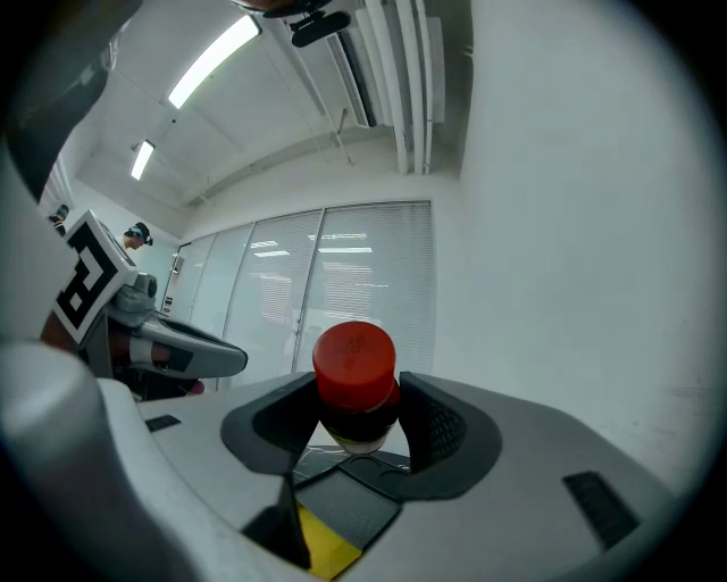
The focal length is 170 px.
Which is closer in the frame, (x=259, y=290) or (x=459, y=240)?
(x=459, y=240)

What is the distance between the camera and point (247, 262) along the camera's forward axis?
187.4 centimetres

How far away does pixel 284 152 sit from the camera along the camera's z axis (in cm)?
215.6

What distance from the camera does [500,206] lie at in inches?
27.29

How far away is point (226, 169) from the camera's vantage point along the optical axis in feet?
7.210

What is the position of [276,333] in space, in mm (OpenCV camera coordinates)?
(-810, 419, 1473)

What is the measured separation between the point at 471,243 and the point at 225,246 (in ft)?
10.157

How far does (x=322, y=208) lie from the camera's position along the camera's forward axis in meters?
1.761

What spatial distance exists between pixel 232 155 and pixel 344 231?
2.612m

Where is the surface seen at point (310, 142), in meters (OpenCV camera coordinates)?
(-0.769, -2.127, 1.992)

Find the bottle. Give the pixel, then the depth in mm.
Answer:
(354, 382), 65 mm

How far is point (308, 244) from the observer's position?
5.494ft

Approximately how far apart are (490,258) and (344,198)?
4.908 feet

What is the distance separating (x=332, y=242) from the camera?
1608 millimetres

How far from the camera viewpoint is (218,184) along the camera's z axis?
2.709 m

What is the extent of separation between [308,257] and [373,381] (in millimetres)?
1691

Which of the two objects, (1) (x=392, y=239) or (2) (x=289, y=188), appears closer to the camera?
(1) (x=392, y=239)

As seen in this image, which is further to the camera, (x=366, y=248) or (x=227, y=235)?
(x=227, y=235)
